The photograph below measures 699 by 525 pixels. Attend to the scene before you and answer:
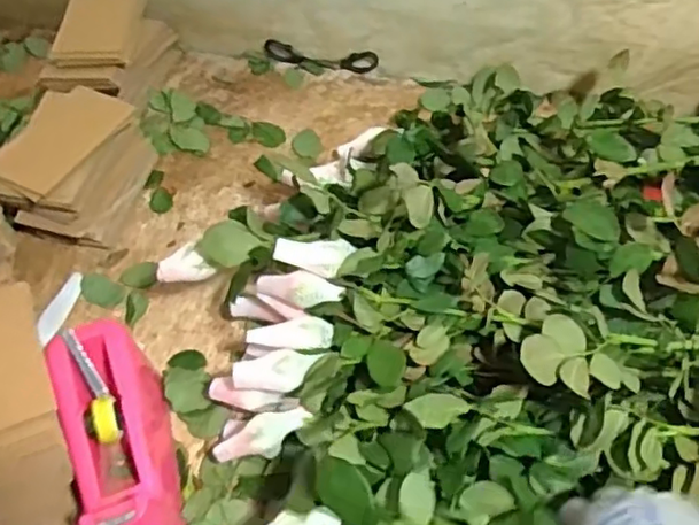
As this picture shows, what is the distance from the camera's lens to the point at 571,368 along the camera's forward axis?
22.68 inches

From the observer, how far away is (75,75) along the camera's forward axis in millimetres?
845

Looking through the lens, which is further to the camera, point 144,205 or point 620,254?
point 144,205

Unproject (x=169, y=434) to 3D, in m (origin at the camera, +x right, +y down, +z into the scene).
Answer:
(-0.164, 0.157, 0.695)

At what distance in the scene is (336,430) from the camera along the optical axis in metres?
0.601

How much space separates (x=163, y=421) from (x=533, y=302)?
0.353 meters

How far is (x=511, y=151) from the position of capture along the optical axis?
2.769 feet

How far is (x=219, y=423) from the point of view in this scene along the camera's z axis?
2.243 ft

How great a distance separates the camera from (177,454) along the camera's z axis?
2.227 ft

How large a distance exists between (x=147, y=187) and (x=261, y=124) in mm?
162

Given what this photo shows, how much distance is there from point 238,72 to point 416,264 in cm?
47.6

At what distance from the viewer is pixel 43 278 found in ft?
2.611

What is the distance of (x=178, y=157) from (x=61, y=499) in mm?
414

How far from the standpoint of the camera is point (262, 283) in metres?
0.677

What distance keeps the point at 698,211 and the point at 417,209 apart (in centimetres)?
24.5

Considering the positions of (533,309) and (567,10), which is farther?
(567,10)

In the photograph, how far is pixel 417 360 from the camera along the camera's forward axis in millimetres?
623

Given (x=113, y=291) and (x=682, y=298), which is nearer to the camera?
(x=682, y=298)

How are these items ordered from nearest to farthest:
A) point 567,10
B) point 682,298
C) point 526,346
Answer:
point 526,346 < point 682,298 < point 567,10

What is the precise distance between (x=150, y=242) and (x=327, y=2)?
0.364 metres

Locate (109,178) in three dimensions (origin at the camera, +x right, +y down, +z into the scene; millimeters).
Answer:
(-253, -89, 796)

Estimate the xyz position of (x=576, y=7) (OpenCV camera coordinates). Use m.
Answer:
(0.269, -0.302, 0.841)

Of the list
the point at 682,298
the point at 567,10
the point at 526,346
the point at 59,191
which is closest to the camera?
the point at 526,346
